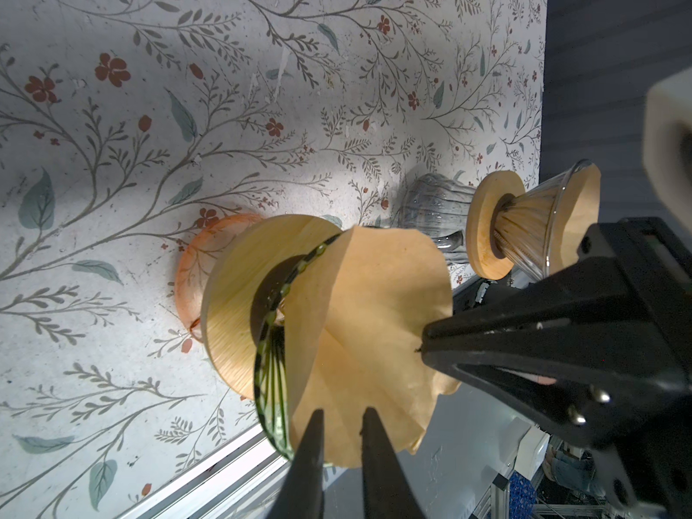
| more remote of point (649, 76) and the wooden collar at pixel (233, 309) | Point (649, 76) |
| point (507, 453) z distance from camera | 0.711 meters |
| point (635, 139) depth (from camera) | 0.523 meters |
